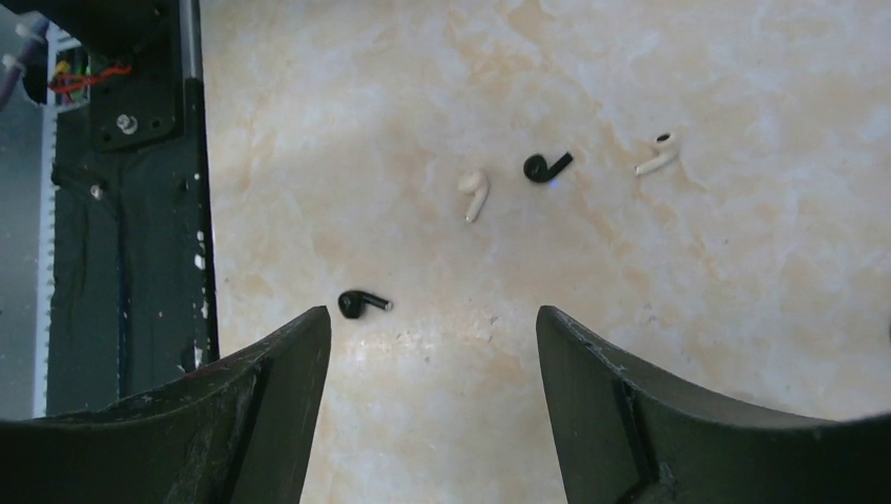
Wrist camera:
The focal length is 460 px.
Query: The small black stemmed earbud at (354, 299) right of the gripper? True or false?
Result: False.
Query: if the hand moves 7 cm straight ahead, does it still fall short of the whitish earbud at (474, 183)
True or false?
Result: True.
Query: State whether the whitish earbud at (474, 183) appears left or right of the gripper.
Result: Right.
